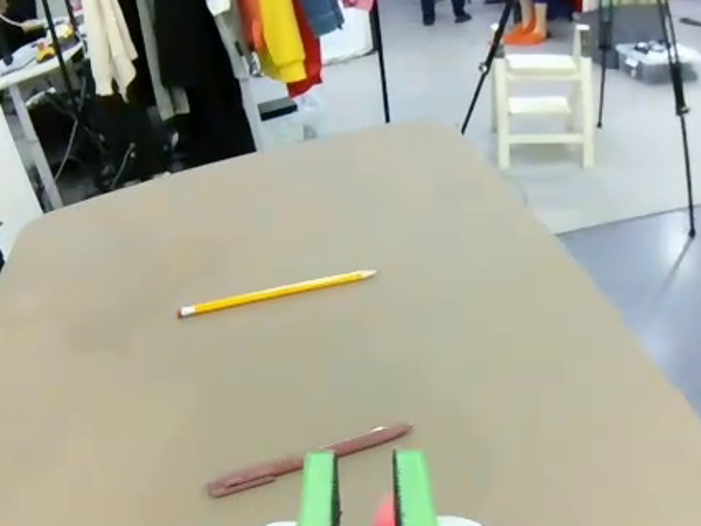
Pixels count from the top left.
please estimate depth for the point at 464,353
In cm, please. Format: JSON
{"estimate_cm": 44}
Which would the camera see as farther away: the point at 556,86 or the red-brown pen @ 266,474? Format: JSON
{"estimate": "point at 556,86"}
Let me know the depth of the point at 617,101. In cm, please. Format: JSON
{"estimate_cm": 311}
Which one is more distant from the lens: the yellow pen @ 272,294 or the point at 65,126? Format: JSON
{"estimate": "point at 65,126"}
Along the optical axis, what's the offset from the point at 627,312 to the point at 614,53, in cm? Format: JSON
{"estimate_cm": 173}
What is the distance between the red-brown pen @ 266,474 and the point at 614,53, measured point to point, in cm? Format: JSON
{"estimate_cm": 391}
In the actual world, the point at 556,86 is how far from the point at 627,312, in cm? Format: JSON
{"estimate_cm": 169}
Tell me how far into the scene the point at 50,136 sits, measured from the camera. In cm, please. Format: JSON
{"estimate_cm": 299}
